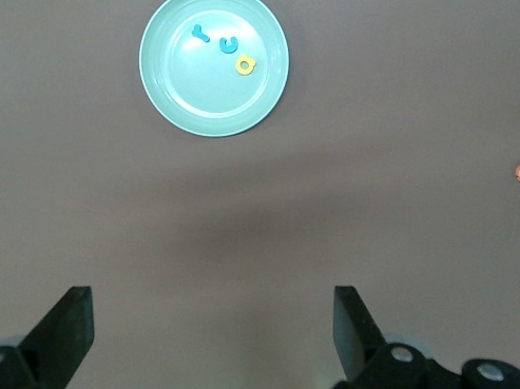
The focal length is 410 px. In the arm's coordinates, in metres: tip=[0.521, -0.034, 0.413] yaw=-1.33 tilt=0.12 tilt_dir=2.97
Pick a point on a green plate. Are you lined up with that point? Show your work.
Green plate: at (212, 89)
Spot straight below the gripper: (247, 127)
Gap right in the image ≈ -0.047 m
Gap up in the image ≈ 0.052 m
Image right, in the arm's axes = (cos(yaw), sin(yaw)) = (cos(-1.33), sin(-1.33)) = (0.238, -0.971)
Image up, in the arm's axes = (-sin(yaw), cos(yaw)) = (0.971, 0.238)
Move = gap right · image right + gap up · image up = -0.047 · (0.238, -0.971) + 0.052 · (0.971, 0.238) = (0.039, 0.058) m
Target = tip + move = (0.521, -0.034) + (0.039, 0.058) = (0.560, 0.024) m
Distance to move = √(0.039² + 0.058²) = 0.070 m
Lined up (within 0.02 m)? 0.070 ≥ 0.02, so no
